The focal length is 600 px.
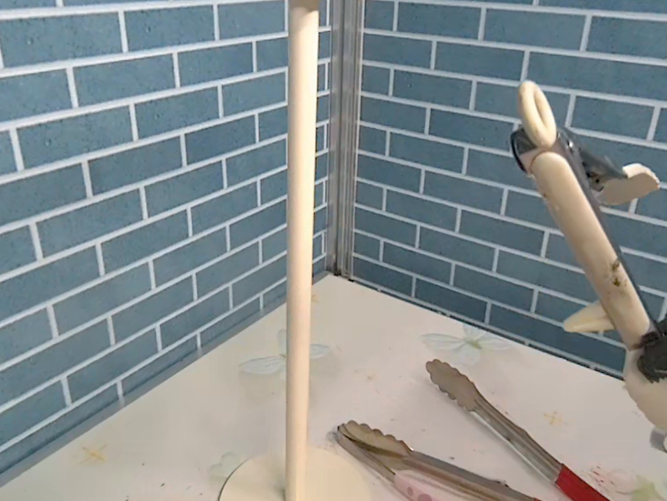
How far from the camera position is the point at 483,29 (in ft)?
2.516

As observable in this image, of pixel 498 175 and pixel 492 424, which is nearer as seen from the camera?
pixel 492 424

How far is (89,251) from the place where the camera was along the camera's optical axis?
0.610 meters

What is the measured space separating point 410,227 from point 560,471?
1.419 feet

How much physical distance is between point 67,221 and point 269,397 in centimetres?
27.5

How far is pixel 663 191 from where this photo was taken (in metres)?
0.708

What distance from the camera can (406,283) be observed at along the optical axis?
37.78 inches

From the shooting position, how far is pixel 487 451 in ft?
2.011

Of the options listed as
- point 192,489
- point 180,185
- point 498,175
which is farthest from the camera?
point 498,175

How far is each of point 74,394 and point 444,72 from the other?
0.593m

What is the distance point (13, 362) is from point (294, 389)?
295 mm

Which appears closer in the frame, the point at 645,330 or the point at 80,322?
the point at 645,330

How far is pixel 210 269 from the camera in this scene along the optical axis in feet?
2.538

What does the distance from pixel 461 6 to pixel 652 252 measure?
1.233 ft

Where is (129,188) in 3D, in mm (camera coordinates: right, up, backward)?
(-216, 59, -632)

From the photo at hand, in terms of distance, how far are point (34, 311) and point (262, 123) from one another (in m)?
0.352

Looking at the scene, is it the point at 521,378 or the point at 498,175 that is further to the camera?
the point at 498,175

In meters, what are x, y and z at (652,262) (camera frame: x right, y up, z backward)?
(0.397, -0.016, -0.740)

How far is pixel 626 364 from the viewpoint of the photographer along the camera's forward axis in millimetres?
319

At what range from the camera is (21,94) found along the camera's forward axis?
0.515 m

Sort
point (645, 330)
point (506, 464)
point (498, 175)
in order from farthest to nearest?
point (498, 175) → point (506, 464) → point (645, 330)

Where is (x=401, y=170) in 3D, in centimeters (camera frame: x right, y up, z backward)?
(10.1, 10.8, -89.7)

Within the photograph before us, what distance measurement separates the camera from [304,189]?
40.7 cm
